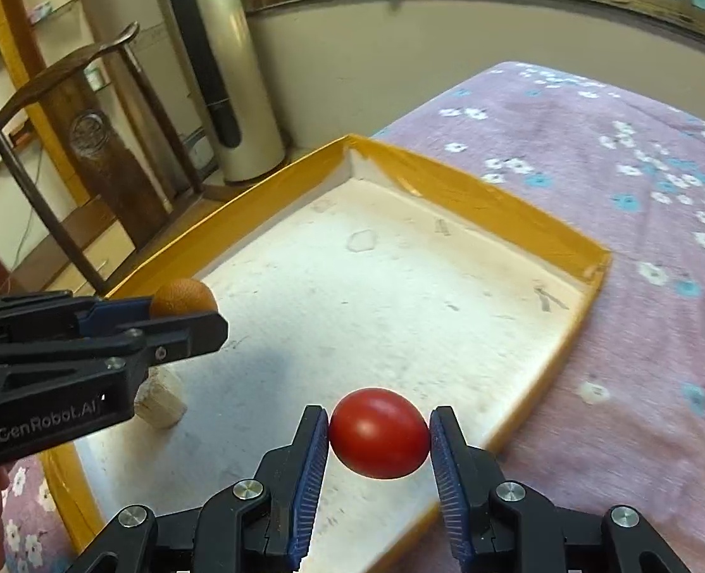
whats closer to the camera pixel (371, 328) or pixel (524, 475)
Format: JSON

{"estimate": "pixel (524, 475)"}

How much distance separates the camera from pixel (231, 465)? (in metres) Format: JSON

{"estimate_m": 0.184}

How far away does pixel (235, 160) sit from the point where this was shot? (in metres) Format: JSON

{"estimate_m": 1.828}

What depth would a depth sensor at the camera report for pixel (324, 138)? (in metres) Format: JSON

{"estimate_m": 1.942}

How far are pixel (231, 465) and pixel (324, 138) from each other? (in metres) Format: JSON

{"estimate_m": 1.962}

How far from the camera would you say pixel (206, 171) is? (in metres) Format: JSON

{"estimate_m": 2.021}

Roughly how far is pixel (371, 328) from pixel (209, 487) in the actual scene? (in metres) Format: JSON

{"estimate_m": 0.130}

